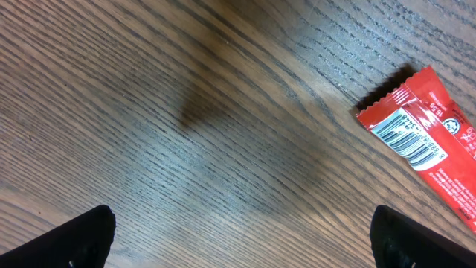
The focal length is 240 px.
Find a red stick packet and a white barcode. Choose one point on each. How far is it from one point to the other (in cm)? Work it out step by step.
Red stick packet: pixel (415, 119), depth ≈ 10.6 cm
White barcode: pixel (399, 130), depth ≈ 10.9 cm
Offset in the image plane ≈ 0.7 cm
Depth offset = 10.9 - 10.6 = 0.3 cm
Total distance = √(offset in the image plane² + depth offset²) = √(0.7² + 0.3²) = 0.8 cm
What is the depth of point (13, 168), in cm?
14.7
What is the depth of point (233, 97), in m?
0.12
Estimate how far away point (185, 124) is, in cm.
12.6
